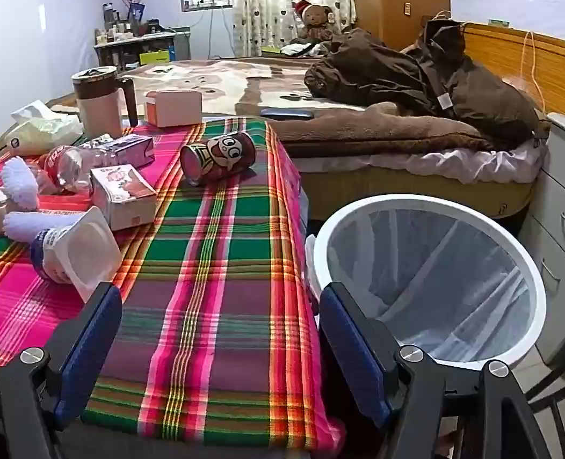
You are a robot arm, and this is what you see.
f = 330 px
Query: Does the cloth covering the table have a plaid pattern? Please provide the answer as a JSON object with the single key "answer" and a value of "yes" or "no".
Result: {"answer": "yes"}
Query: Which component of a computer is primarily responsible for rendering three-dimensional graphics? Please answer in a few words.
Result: The graphics processing unit (GPU)
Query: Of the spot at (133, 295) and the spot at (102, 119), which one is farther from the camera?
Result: The spot at (102, 119)
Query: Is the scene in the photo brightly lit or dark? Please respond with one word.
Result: Bright
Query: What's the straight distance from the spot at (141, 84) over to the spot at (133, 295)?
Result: About 127.8 centimetres
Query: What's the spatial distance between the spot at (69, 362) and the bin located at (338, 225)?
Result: About 28.2 centimetres
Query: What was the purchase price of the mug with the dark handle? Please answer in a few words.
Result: The photo cannot show that.
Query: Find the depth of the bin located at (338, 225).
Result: About 32.4 centimetres
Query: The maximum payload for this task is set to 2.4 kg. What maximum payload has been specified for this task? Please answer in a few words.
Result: 2.4 kg
